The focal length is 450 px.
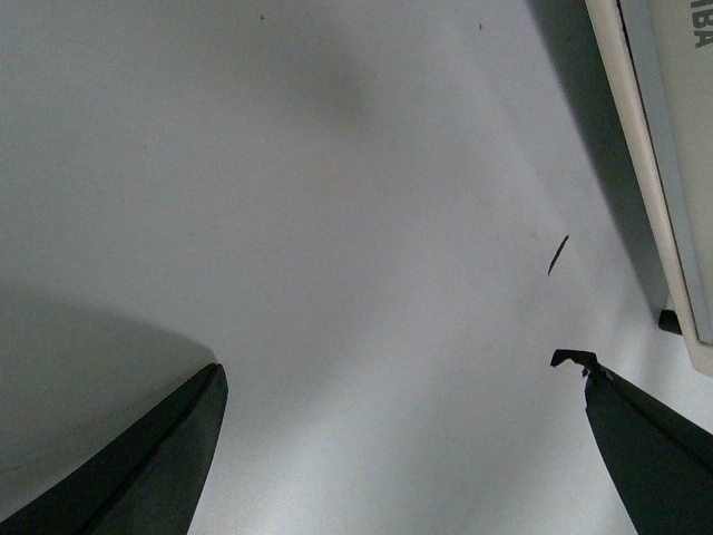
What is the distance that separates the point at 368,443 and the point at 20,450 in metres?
0.087

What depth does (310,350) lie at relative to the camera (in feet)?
0.376

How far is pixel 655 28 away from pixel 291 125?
0.358 feet

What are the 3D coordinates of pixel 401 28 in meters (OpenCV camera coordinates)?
(0.012, -0.066, 0.118)

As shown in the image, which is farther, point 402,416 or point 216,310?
point 402,416

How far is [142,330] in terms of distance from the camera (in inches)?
3.46

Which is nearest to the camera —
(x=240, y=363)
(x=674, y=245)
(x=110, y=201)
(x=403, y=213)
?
(x=110, y=201)

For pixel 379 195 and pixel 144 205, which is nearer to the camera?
pixel 144 205

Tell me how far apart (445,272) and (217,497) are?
9.2cm

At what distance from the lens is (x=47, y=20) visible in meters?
0.071

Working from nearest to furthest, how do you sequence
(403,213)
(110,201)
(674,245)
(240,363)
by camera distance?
(110,201), (240,363), (403,213), (674,245)

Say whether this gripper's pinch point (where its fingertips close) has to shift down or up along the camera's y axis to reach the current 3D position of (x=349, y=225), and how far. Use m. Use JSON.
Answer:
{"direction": "up", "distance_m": 0.034}

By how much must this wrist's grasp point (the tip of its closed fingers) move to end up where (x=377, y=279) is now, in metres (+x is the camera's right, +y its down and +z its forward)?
(-0.003, -0.020, 0.025)

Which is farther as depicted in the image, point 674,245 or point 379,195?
point 674,245

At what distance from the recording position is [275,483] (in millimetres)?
113

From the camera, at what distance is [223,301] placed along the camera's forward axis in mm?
98

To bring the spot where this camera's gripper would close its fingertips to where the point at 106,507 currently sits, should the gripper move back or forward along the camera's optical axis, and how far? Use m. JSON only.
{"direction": "back", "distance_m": 0.040}

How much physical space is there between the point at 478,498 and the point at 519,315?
7.8cm

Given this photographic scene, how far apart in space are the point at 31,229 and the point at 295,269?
0.053 metres

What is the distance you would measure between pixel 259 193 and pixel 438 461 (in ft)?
0.384

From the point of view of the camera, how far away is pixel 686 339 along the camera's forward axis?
272 mm

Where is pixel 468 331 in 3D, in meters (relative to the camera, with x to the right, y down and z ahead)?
(0.041, 0.021, 0.161)

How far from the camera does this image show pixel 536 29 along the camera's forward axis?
0.526ft

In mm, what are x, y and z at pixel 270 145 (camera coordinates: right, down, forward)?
(-19, -29, 100)

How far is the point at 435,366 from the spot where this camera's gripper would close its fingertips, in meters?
0.053

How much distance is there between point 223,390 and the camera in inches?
3.78

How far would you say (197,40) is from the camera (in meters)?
0.086
